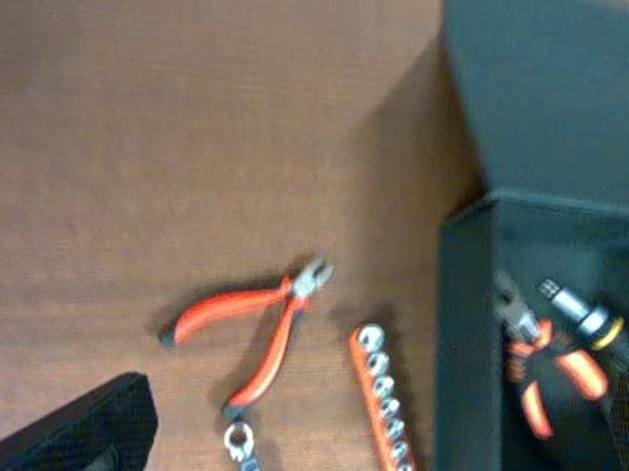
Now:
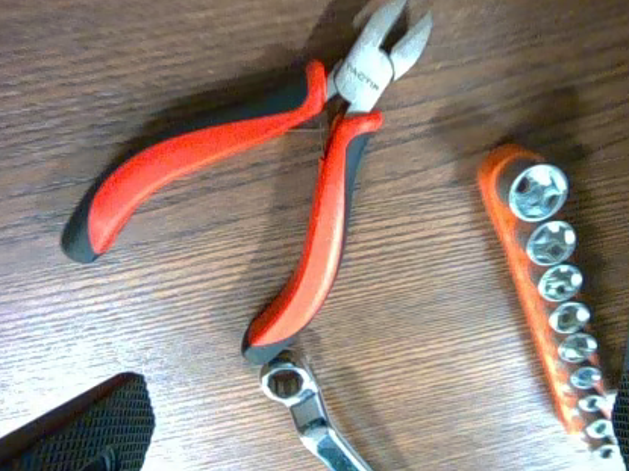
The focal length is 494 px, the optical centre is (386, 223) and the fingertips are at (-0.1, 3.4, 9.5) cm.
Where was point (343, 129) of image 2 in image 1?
[292, 304]
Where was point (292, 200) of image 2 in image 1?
[262, 337]
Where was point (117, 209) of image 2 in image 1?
[190, 323]
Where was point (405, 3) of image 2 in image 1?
[323, 261]
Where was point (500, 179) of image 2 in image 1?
[356, 334]
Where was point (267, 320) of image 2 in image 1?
[238, 392]
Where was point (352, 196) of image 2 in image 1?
[290, 337]
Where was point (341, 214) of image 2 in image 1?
[284, 343]
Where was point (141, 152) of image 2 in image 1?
[208, 300]
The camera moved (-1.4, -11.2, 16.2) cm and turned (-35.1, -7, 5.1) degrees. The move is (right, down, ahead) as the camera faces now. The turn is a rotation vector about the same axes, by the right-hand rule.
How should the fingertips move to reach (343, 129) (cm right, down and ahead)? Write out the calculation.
Match in image 1: (292, 304)
Lens distortion: small
Without the rotation = (292, 304) rotated by (35.1, 7, -5.1) degrees = (343, -8)
Shift in y = -8 - 129 = -137 px
Pixels from centre = -8 - 223 = -231 px
Depth = (focal length × move down - pixels from centre × move ahead) / shift = (494 × (-11.2) - (-231) × 16.2) / (-137) = (-5532.8 - (-3742.2)) / (-137) = -1790.6 / (-137) = 13.1 cm
Right of the camera = (x - centre x) × depth / focal length = (343 - 386) × 13.1 / 494 = -1.1 cm
Down from the camera = (y - centre y) × depth / focal length = (129 - 223) × 13.1 / 494 = -2.5 cm
Offset = (right, down, depth) - fingertips = (-1.1, -2.5, 13.1) - (-0.1, 3.4, 9.5) = (-1.0, -5.9, 3.6) cm
If I closed now, would that point be between the fingertips? no
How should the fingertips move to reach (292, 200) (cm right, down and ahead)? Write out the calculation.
Match in image 1: (262, 337)
Lens distortion: small
Without the rotation = (262, 337) rotated by (35.1, 7, -5.1) degrees = (319, 32)
Shift in y = 32 - 200 = -168 px
Pixels from centre = 32 - 223 = -191 px
Depth = (focal length × move down - pixels from centre × move ahead) / shift = (494 × (-11.2) - (-191) × 16.2) / (-168) = (-5532.8 - (-3094.2)) / (-168) = -2438.6 / (-168) = 14.5 cm
Right of the camera = (x - centre x) × depth / focal length = (292 - 386) × 14.5 / 494 = -2.8 cm
Down from the camera = (y - centre y) × depth / focal length = (200 - 223) × 14.5 / 494 = -0.7 cm
Offset = (right, down, depth) - fingertips = (-2.8, -0.7, 14.5) - (-0.1, 3.4, 9.5) = (-2.7, -4.1, 5.0) cm
If I closed now, would that point be between the fingertips? no
